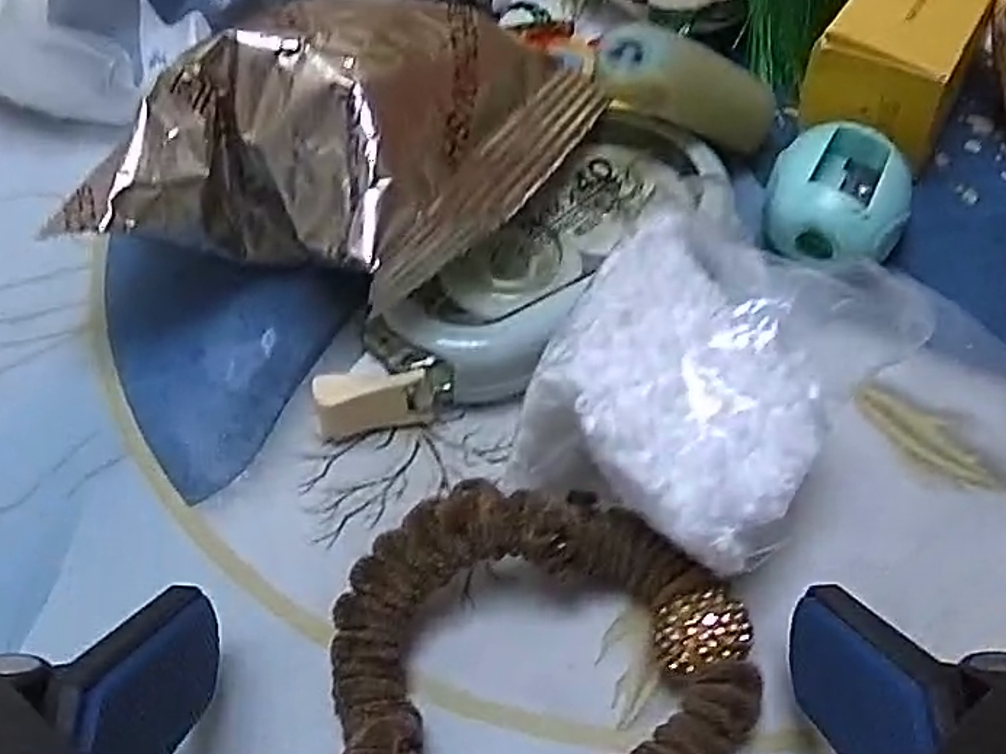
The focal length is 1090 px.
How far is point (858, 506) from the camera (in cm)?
18.9
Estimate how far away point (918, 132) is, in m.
0.236
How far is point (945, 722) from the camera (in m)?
0.099
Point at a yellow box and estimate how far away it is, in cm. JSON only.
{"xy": [891, 60], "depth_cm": 22.8}
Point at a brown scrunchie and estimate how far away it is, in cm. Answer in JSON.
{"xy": [471, 526], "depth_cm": 16.6}
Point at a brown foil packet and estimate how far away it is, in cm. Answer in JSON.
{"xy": [374, 138], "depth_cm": 17.6}
